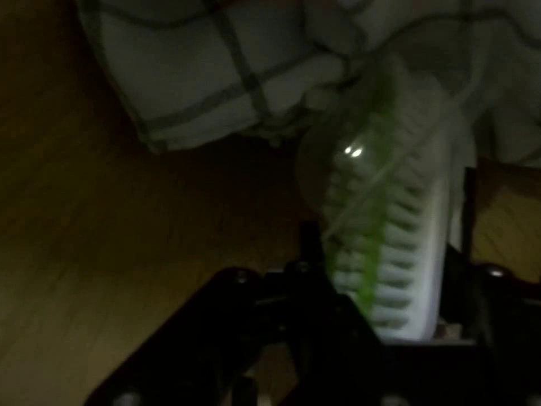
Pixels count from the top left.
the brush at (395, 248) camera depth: 131 millimeters.
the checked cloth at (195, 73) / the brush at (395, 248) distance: 81 millimeters.
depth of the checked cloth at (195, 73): 122 millimeters.
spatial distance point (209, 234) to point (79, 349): 59 millimeters.
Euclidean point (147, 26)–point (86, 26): 16 millimeters.
